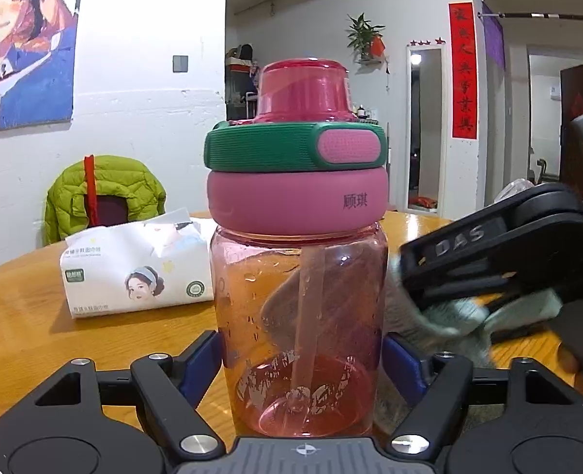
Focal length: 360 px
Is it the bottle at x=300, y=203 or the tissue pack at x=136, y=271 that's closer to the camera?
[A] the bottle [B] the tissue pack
[A]
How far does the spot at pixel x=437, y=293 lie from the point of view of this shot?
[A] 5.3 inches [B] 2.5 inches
[A]
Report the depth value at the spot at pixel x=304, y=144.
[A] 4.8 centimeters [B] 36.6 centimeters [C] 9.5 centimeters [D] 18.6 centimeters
[C]
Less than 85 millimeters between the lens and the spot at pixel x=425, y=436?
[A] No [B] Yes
[B]
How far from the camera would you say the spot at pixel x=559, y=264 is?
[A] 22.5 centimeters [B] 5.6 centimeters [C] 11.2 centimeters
[C]
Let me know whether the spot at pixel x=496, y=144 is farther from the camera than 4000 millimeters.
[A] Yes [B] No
[B]
